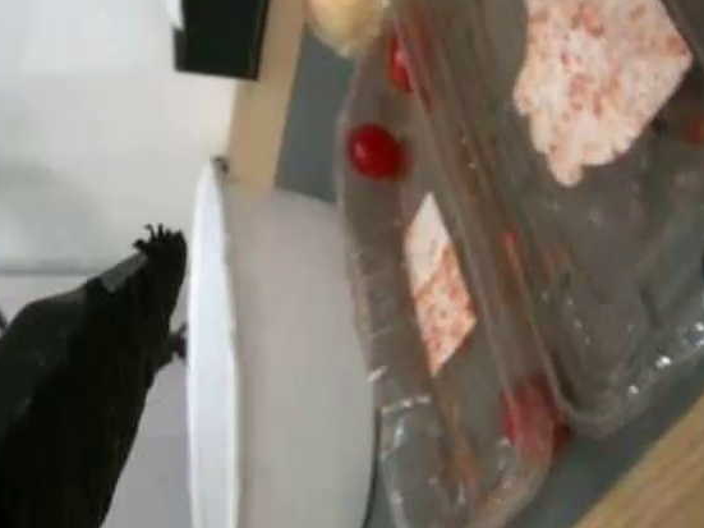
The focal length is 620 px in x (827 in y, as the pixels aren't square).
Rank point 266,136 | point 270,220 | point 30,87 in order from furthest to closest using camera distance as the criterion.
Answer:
point 30,87 → point 266,136 → point 270,220

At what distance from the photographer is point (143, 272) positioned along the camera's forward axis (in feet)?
0.367

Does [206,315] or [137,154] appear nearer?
[206,315]

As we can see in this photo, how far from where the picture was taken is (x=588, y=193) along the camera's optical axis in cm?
20.9

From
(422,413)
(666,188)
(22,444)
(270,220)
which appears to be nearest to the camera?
(22,444)

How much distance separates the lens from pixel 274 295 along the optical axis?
36.0cm

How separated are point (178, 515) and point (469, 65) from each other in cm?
120.5

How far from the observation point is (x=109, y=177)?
98.5 cm

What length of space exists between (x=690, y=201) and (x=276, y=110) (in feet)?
1.814

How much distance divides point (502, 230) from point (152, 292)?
0.169 meters

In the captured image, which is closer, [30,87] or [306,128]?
[306,128]

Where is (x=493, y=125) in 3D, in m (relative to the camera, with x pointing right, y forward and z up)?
(0.061, 0.260, 0.044)

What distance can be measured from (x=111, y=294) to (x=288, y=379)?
25.4cm

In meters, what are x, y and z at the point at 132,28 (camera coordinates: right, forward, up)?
(-0.291, 0.844, 0.235)

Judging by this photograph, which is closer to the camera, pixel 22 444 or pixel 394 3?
pixel 22 444

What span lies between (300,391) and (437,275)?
103 millimetres

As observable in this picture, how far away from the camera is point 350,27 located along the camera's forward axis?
354mm

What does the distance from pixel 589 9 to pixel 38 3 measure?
30.84 inches

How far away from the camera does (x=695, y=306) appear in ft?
0.558

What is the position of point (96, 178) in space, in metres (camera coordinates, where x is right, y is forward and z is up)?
(-0.390, 0.980, 0.099)

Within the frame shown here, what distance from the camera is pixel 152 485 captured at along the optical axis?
4.404ft

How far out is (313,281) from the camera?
37.9cm

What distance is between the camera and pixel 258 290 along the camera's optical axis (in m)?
0.356
